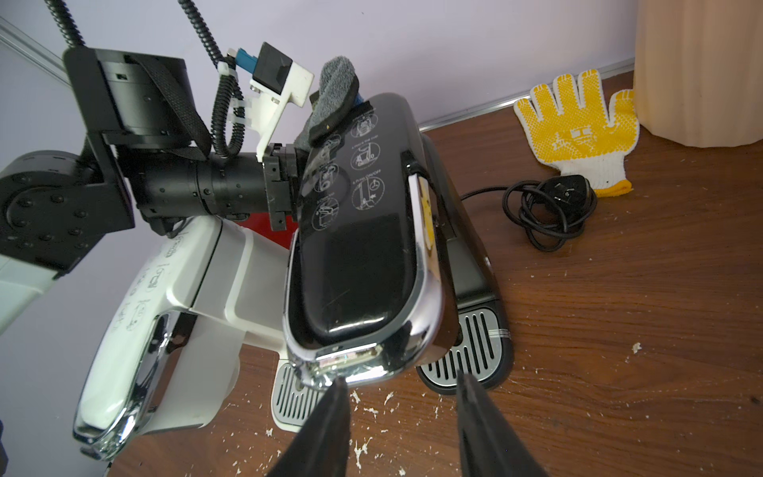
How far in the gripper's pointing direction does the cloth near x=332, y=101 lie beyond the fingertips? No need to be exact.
approx. 17 cm

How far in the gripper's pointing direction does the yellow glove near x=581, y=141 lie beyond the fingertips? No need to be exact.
approx. 32 cm

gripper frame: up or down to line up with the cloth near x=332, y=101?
up

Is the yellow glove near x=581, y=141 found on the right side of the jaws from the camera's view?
yes

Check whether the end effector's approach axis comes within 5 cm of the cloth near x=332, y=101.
no

